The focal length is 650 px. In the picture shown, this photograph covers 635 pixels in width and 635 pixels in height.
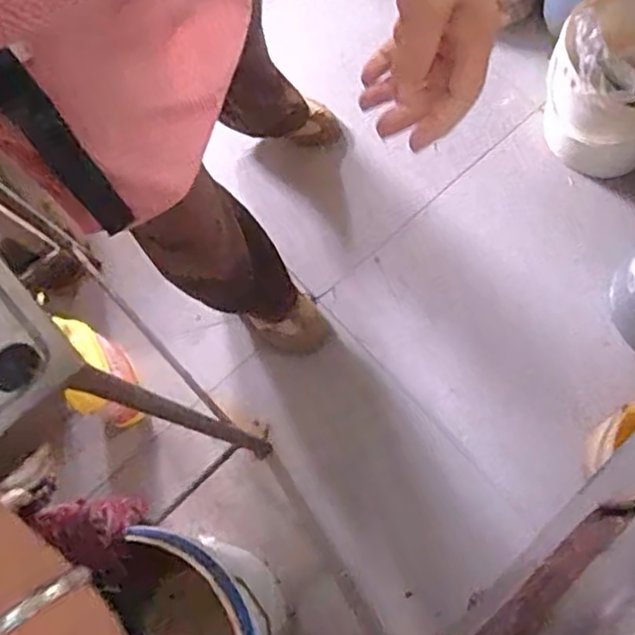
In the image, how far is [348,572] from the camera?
109.7cm

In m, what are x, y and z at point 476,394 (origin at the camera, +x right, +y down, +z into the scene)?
(0.290, 0.140, 1.168)

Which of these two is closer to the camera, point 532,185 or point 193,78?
point 193,78

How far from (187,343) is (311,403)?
0.800 feet

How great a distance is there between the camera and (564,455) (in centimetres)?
109.9

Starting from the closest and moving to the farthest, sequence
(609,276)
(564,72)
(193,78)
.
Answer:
(193,78) → (564,72) → (609,276)

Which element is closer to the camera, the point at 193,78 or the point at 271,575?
the point at 193,78

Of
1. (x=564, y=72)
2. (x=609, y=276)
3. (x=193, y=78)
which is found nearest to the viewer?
(x=193, y=78)

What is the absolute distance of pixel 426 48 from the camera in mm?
378

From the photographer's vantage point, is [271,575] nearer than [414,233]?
Yes

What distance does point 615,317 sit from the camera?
3.889 feet

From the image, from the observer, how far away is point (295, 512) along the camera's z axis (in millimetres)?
1143

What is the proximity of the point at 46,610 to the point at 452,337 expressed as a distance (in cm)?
92.7

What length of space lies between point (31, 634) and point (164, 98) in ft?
1.507

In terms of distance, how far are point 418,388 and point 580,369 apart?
30.0cm

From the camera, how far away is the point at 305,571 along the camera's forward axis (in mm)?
1111

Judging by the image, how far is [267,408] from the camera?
1189 millimetres

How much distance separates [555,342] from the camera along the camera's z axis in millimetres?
1195

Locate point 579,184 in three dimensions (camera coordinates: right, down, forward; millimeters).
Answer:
(538, -273, 1279)

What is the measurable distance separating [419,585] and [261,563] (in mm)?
261

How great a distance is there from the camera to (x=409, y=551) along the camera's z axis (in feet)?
3.570

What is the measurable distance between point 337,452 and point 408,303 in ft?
1.007

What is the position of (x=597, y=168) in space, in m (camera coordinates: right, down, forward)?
(0.569, -0.301, 1.260)
